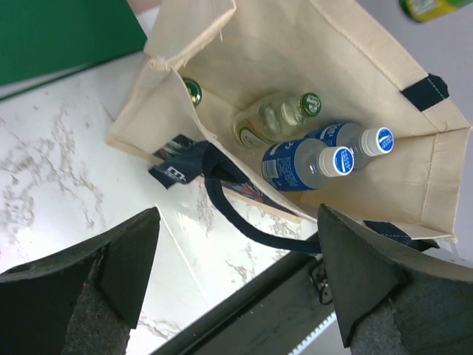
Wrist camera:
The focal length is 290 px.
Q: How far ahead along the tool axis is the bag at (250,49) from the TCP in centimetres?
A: 25
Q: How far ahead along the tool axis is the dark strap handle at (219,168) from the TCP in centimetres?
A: 6
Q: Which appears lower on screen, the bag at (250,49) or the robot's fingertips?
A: The robot's fingertips
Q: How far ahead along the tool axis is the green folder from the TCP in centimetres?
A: 25
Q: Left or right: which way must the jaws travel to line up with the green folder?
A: left
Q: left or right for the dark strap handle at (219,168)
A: left
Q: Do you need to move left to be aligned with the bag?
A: No
